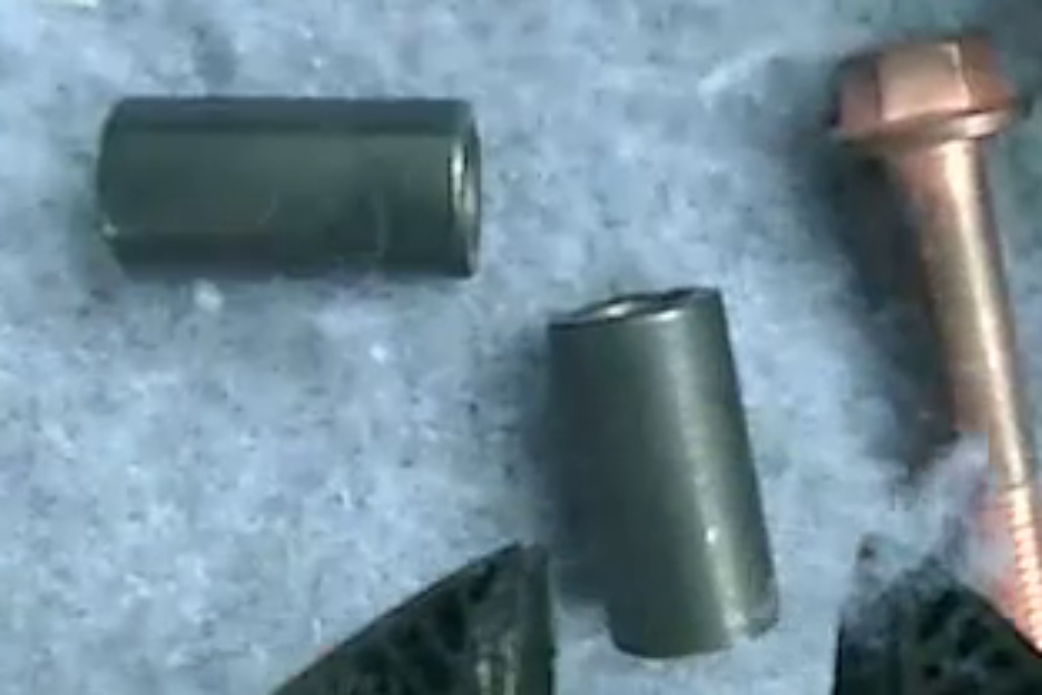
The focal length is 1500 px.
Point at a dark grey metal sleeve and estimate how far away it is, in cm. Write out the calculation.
Pixel: (646, 372)
Edge pixels: (624, 299), (692, 654)
Apparent size = √((692 − 624)² + (654 − 299)²) = 361 px
Physical size ≈ 3.6 cm
Depth = focal length × physical size / apparent size = 1500 × 3.6 / 361 = 15.0 cm
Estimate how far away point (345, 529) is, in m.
0.16
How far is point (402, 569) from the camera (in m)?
0.16
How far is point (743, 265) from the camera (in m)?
0.16
